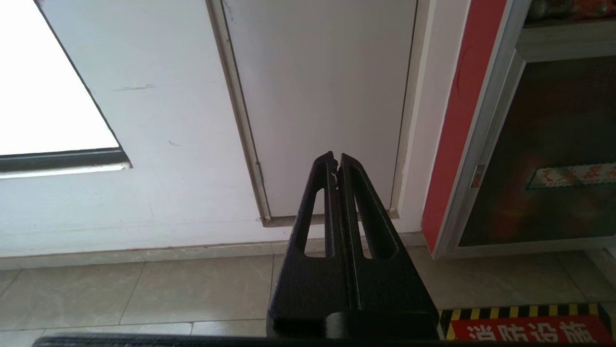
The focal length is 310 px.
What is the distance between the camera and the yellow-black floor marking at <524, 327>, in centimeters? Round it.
113
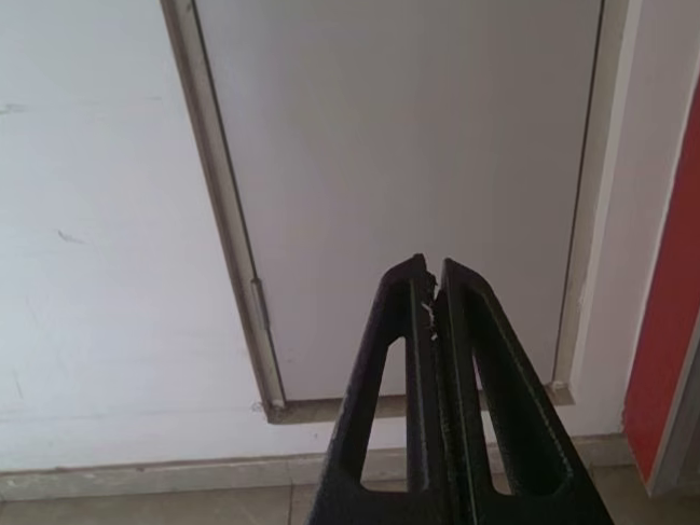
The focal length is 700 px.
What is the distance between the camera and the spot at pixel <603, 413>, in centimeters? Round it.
130
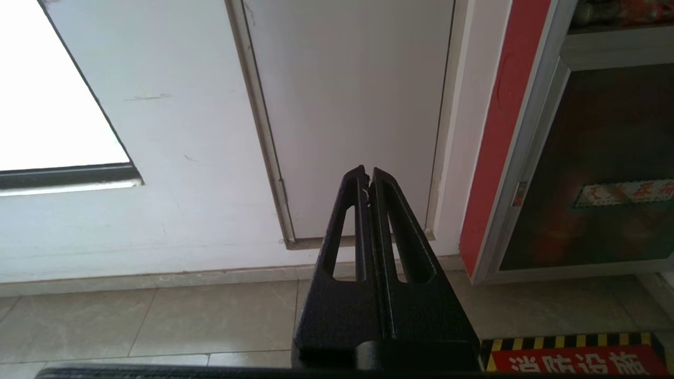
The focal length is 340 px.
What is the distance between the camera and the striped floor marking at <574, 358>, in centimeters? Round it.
114
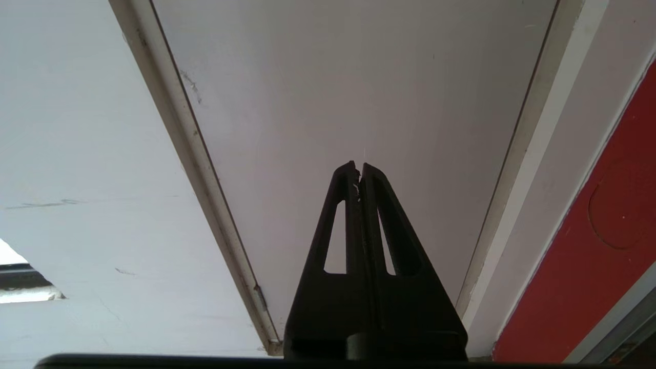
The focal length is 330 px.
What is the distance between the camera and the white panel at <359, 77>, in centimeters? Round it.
48
